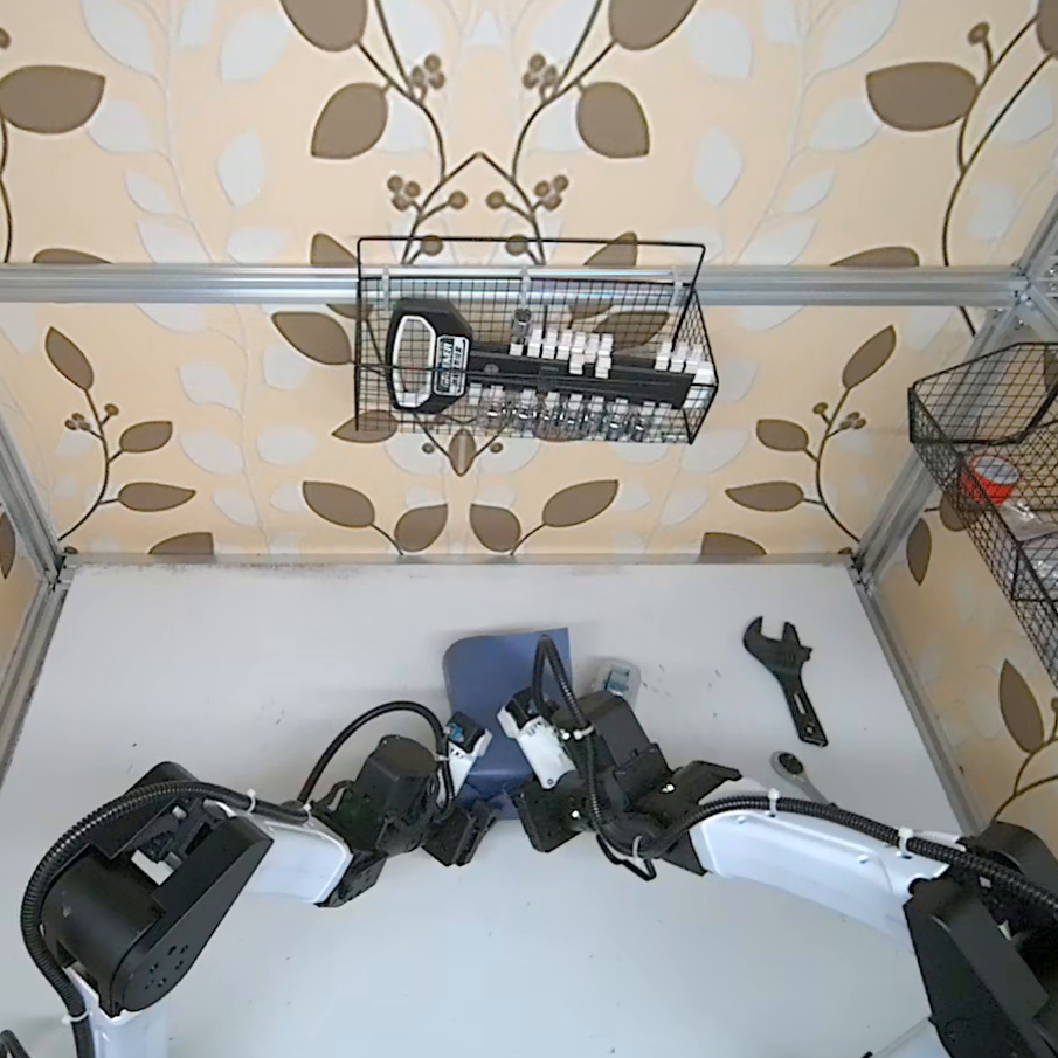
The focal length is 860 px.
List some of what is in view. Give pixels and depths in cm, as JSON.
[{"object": "red handled ratchet wrench", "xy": [783, 761], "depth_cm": 100.3}, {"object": "black socket set rail", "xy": [435, 359], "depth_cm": 85.1}, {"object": "red capped plastic item", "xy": [988, 471], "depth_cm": 89.5}, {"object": "black adjustable wrench", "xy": [786, 655], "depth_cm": 110.7}]
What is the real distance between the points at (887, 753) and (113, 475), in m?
1.033
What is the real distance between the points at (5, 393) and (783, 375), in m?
0.948
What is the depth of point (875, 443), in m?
1.107
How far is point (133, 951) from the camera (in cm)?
48.7
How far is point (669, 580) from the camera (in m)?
1.215
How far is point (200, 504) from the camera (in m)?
1.190
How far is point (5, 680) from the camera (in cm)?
116.4
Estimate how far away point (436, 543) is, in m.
1.248
